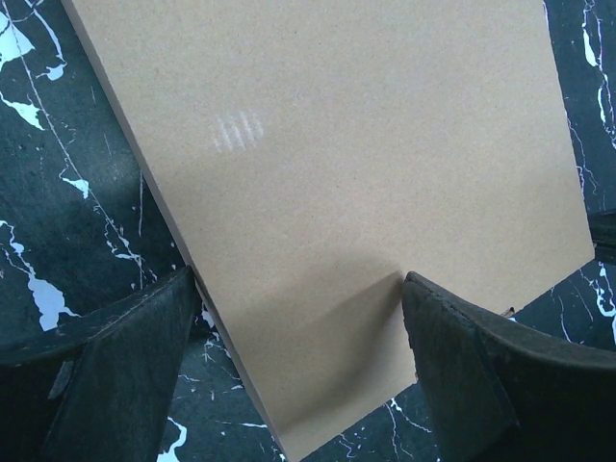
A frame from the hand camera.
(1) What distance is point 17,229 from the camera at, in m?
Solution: 0.154 m
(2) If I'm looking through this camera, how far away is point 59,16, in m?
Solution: 0.153 m
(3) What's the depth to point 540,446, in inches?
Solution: 2.6 in
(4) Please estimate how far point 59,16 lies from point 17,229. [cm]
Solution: 8.9 cm
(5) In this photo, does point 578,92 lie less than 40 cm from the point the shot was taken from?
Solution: Yes
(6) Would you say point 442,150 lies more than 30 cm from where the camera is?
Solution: No
